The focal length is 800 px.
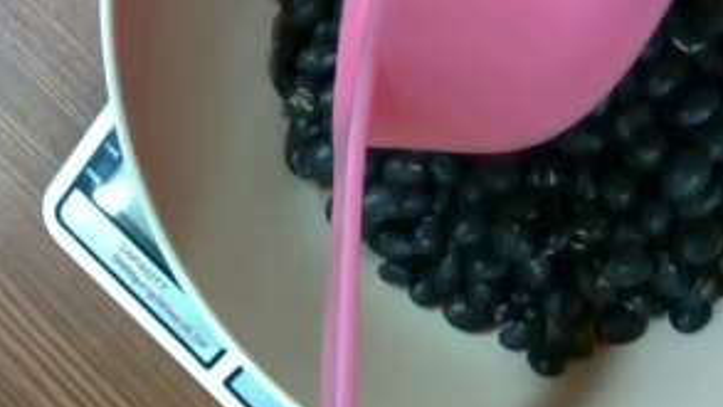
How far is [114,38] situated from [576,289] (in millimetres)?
108

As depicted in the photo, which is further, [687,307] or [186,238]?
[687,307]

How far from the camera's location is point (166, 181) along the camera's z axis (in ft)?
0.47

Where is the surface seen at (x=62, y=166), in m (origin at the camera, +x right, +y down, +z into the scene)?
(-0.096, -0.012, 0.254)

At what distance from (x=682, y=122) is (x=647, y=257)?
1.12 inches

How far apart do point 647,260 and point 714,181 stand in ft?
0.07

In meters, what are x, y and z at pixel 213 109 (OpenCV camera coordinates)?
(-0.030, -0.019, 0.162)

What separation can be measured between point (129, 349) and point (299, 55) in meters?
0.13

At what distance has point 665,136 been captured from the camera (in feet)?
0.55

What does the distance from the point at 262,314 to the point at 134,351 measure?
127 millimetres

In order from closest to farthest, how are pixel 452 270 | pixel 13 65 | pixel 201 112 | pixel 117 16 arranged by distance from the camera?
pixel 117 16 < pixel 201 112 < pixel 452 270 < pixel 13 65

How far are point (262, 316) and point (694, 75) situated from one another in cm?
9.9

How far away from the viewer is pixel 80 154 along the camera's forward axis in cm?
23.2

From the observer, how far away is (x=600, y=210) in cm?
17.2

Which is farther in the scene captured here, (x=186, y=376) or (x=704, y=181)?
(x=186, y=376)

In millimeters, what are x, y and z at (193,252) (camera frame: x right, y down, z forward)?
(-31, 9, 145)

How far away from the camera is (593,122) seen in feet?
0.56

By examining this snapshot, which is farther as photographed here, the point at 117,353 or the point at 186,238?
the point at 117,353

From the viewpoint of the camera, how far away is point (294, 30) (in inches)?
6.92

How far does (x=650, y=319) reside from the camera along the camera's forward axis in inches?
7.14

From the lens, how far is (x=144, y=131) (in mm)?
142

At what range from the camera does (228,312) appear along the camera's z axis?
0.14m

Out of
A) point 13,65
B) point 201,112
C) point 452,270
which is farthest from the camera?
point 13,65
